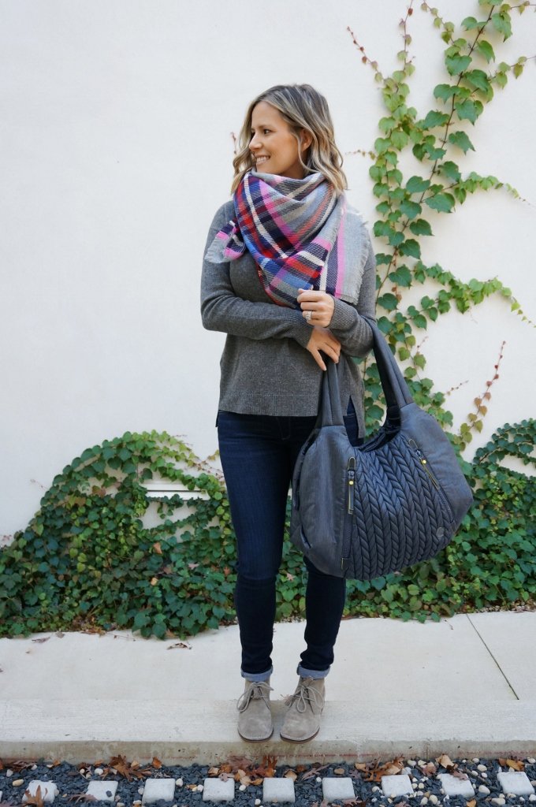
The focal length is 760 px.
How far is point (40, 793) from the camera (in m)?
1.876
